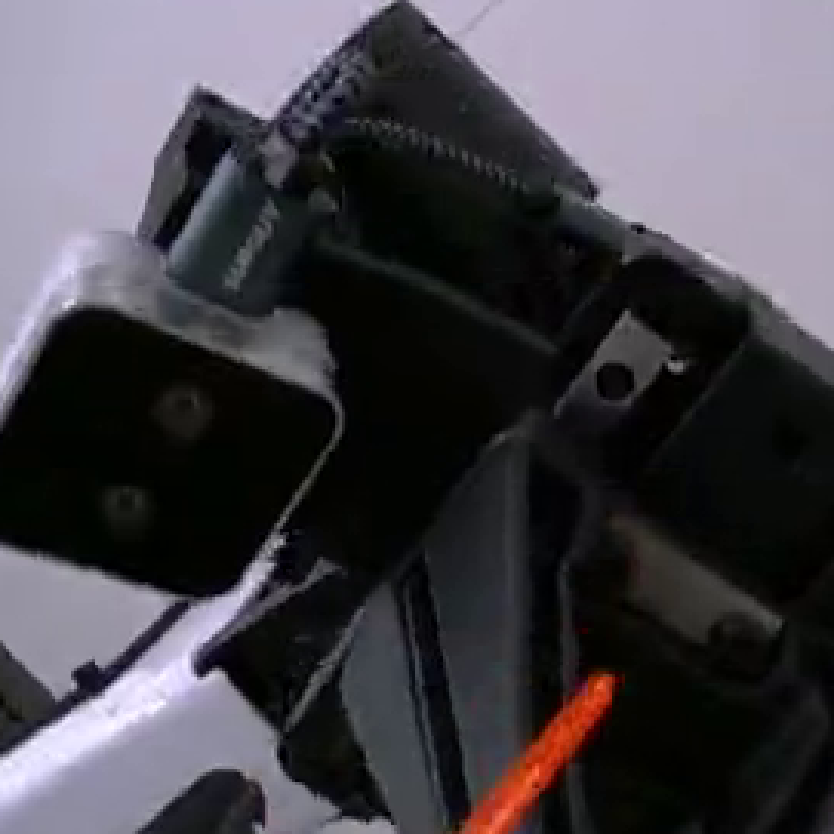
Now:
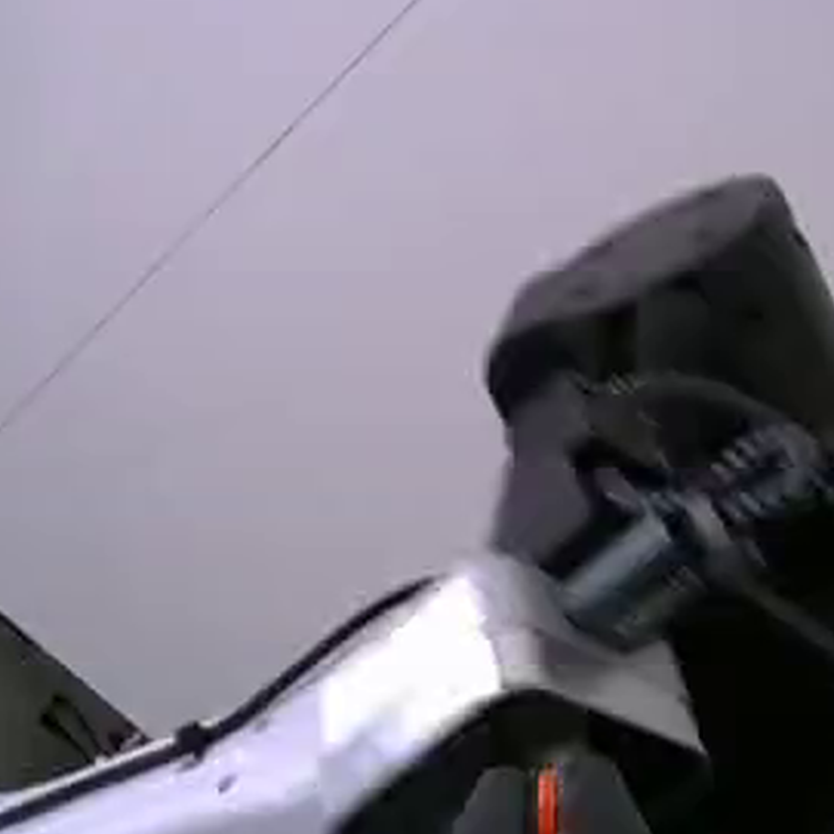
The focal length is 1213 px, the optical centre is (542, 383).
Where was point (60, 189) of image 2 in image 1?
[74, 193]
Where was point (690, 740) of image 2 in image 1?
moved
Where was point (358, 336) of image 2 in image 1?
hidden
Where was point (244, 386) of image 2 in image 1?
hidden
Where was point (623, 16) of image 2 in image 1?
[647, 80]
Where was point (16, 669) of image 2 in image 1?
out of view
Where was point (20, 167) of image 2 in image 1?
[36, 168]
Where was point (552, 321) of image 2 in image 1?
moved
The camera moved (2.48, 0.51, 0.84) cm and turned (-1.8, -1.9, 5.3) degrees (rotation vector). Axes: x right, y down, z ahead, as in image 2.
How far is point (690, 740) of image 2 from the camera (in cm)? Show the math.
In image 1: it moved, so can't triangulate
Estimated depth ≈ 16.3 cm
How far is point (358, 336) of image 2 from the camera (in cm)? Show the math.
In image 1: hidden, so can't triangulate
Estimated depth ≈ 86.3 cm
